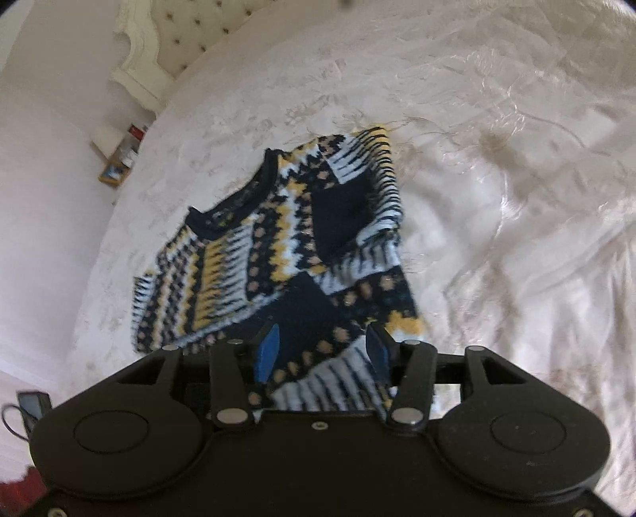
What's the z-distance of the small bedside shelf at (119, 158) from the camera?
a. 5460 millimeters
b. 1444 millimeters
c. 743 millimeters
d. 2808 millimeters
b
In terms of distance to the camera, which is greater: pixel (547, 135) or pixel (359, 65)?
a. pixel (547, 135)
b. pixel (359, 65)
b
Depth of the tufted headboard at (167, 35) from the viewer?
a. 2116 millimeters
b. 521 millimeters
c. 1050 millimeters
c
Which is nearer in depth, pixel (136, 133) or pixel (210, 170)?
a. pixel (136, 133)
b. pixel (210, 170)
b
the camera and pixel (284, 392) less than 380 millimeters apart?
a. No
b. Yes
b
